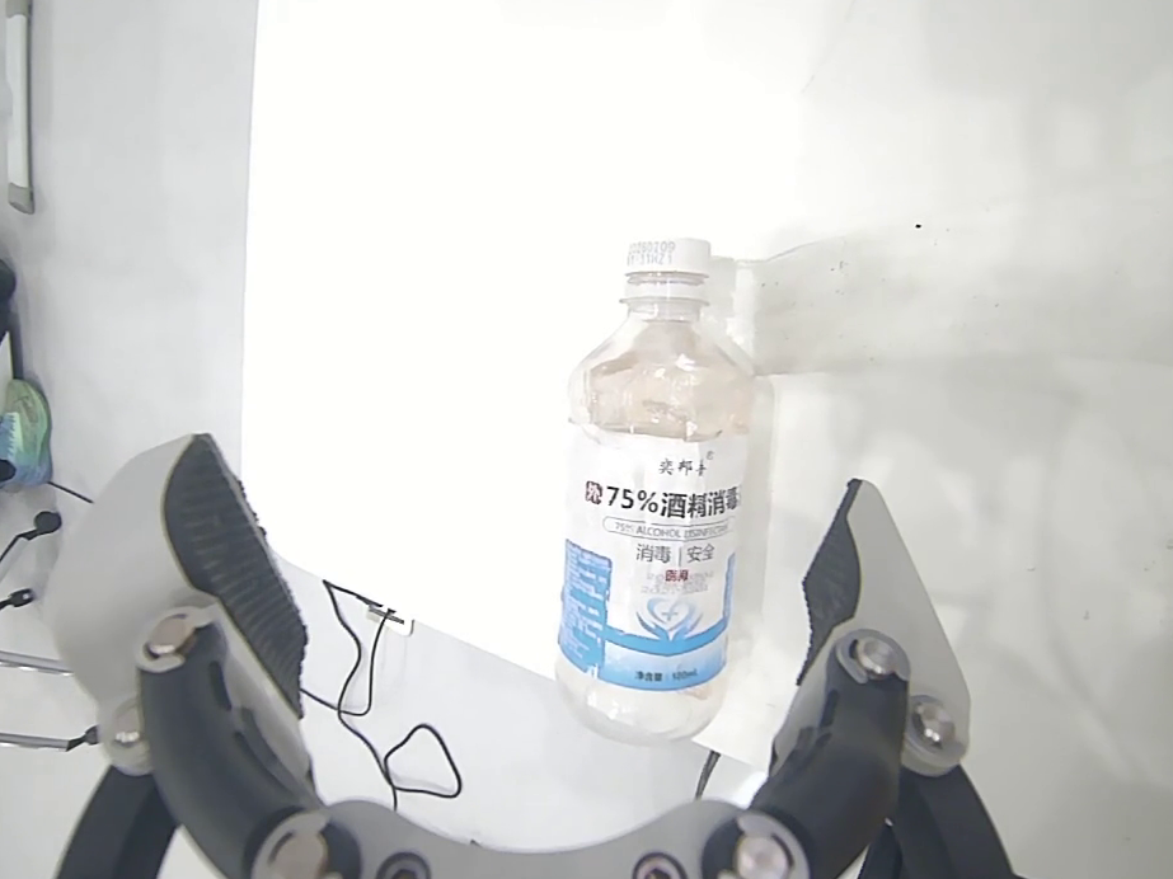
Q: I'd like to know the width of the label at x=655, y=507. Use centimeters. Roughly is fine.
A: 6
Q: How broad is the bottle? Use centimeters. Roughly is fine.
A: 6
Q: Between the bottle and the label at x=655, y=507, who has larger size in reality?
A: bottle
